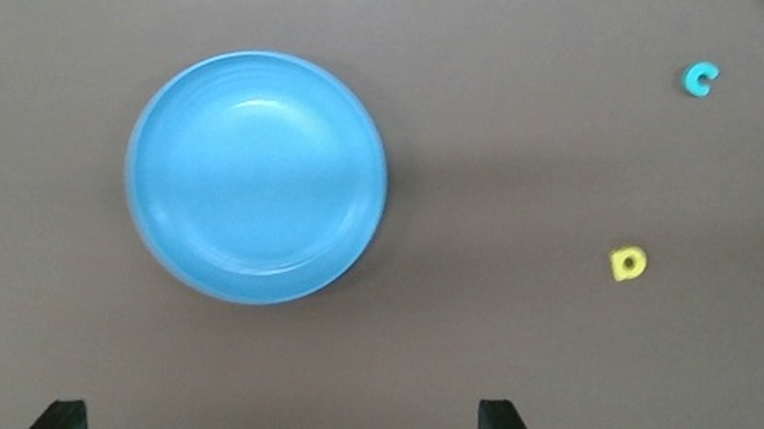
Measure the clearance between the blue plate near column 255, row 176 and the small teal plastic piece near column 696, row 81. 23.4 centimetres
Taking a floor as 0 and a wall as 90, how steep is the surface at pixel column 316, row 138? 4 deg
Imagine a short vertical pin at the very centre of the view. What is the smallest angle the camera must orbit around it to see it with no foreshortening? 75 deg
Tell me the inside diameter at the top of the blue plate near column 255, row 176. 18.7 centimetres
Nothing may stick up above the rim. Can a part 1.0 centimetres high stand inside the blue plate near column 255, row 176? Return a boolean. true
